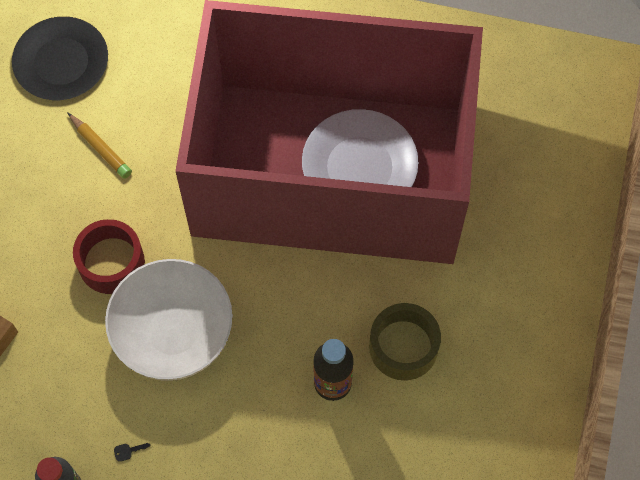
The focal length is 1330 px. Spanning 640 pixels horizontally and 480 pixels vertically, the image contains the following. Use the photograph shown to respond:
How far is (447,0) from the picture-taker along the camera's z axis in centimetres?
306.0

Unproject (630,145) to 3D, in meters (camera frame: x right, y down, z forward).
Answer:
(0.456, -0.139, 1.950)

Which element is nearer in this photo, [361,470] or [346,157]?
[361,470]

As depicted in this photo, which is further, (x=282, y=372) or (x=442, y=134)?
(x=442, y=134)

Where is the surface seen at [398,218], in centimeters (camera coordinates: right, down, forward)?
(10.5, -2.9, 177.3)

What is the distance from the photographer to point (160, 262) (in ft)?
6.039

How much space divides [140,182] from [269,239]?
0.217m

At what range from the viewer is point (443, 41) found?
1.818 metres

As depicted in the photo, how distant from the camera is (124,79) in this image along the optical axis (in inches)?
79.40

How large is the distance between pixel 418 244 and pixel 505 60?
36.4cm

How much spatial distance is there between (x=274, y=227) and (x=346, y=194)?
0.552ft

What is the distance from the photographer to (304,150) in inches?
76.48

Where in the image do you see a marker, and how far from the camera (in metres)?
[101,147], 1.953 metres

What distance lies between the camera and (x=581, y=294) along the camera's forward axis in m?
1.884

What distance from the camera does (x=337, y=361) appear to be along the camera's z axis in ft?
5.567

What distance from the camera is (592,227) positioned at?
192.3 cm

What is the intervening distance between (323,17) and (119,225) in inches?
16.08

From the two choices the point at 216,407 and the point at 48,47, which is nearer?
the point at 216,407

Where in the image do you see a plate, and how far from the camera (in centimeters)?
(59, 58), 202.6 centimeters
